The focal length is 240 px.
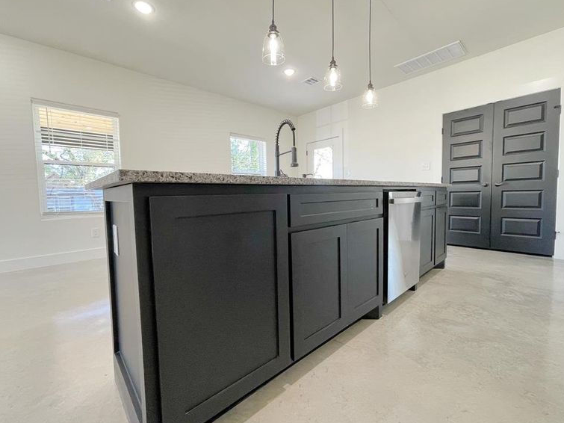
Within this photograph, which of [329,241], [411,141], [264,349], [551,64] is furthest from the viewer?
[411,141]

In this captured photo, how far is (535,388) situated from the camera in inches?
41.4

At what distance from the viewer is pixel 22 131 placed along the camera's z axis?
3119 millimetres

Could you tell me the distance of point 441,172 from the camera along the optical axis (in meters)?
3.98

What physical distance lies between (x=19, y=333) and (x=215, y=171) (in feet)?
11.9

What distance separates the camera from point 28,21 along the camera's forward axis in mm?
2768

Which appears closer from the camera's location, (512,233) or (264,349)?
(264,349)

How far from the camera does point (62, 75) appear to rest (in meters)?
3.35

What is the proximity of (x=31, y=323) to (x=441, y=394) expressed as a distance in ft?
8.37

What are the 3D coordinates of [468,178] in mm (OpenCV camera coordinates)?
(2857, -512, 3680)

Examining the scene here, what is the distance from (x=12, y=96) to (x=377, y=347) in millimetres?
4737

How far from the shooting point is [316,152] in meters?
6.04

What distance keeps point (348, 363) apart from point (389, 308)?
77 cm

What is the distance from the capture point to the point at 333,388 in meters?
1.09

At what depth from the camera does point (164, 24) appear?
9.28 ft

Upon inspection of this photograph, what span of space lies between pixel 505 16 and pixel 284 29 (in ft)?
8.32

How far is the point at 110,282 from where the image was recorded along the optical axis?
45.8 inches

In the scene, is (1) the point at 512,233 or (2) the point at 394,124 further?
(2) the point at 394,124

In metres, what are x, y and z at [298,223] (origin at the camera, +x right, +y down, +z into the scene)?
(0.07, 0.05, 1.08)

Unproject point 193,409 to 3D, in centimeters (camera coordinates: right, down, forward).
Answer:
(-28, 63, 79)

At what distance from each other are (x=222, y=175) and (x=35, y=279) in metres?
3.31

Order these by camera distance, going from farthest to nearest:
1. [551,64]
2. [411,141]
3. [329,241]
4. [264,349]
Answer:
[411,141] → [551,64] → [329,241] → [264,349]

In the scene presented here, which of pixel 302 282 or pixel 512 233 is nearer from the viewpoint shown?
pixel 302 282
